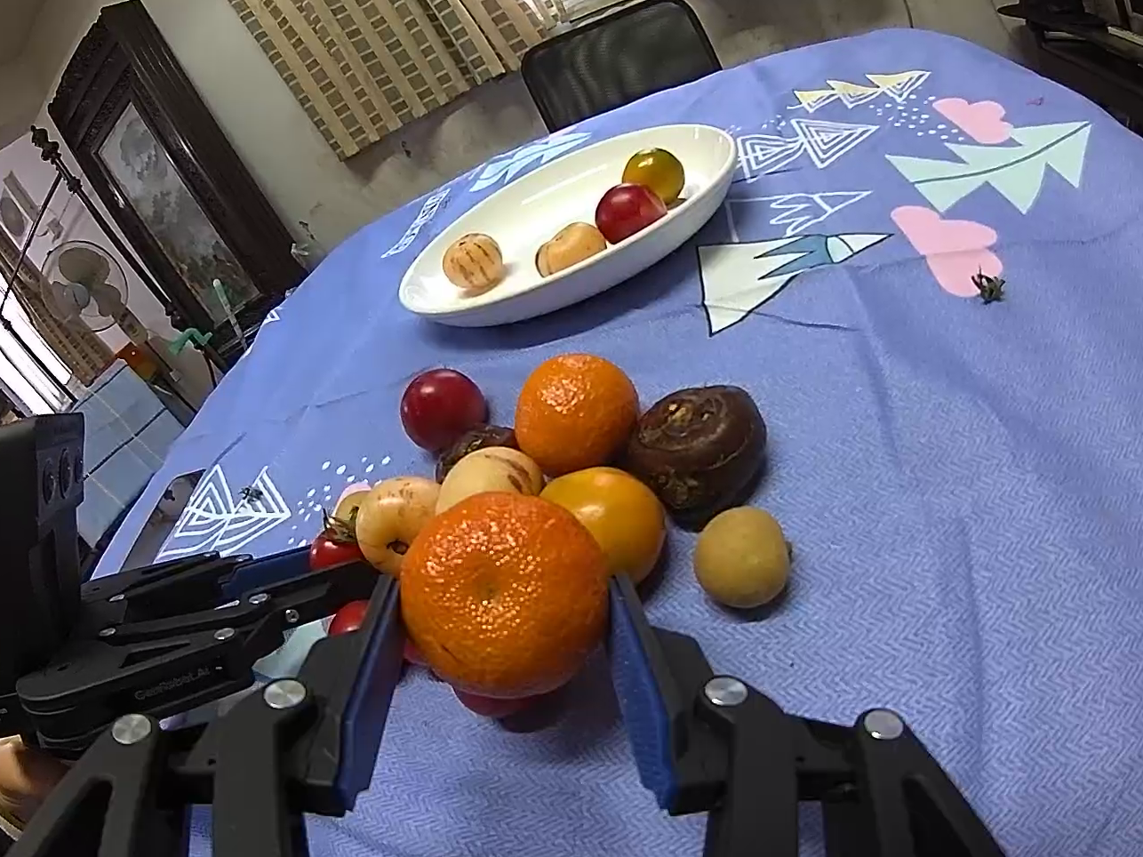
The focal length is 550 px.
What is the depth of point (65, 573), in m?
0.144
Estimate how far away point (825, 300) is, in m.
0.198
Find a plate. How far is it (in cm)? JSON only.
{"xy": [566, 188], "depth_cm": 42.9}
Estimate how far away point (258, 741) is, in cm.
6.1
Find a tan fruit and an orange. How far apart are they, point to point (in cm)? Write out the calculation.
Tan fruit: at (492, 469), depth ~ 17.1 cm
Orange: at (502, 574), depth ~ 10.2 cm
Difference in the image plane ~ 1.8 cm
Depth difference = 17.1 - 10.2 = 6.9 cm
Straight-line distance = sqrt(difference in the image plane**2 + depth difference**2) = sqrt(1.8**2 + 6.9**2) = 7.1 cm
